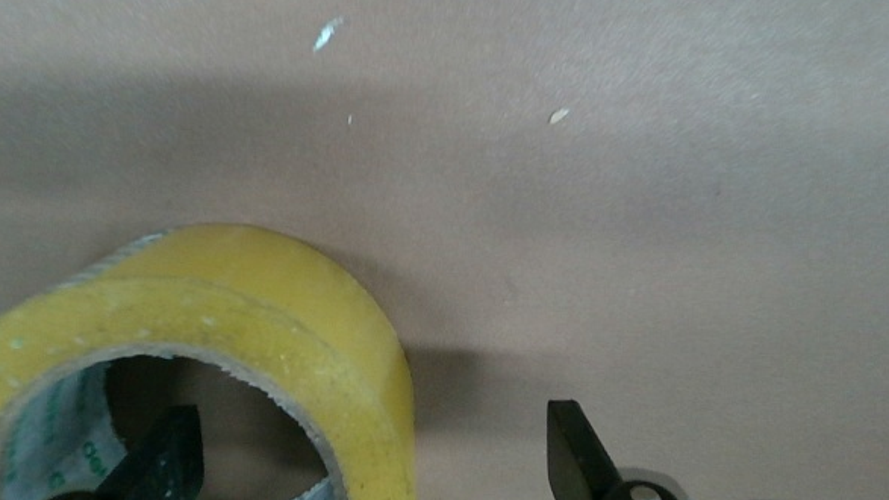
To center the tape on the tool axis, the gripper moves 2 cm left and 4 cm up.
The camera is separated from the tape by 12 cm.
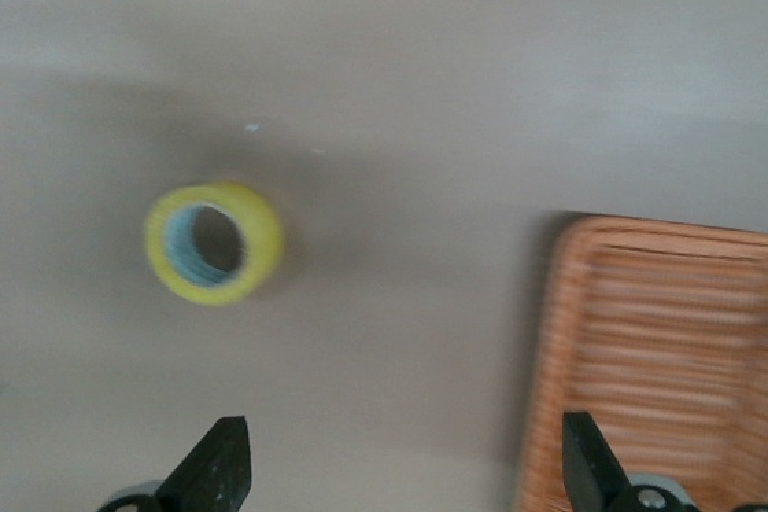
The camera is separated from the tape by 48 cm.
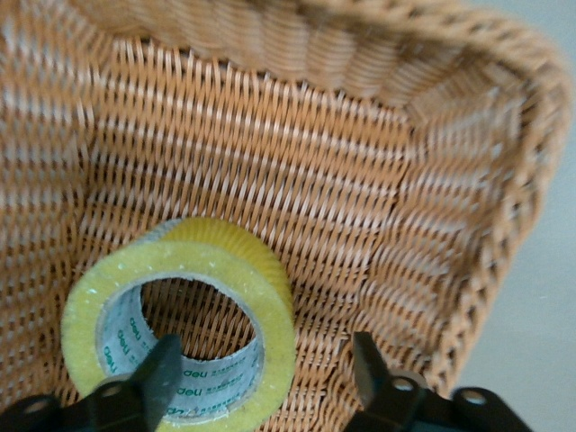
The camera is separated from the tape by 18 cm.
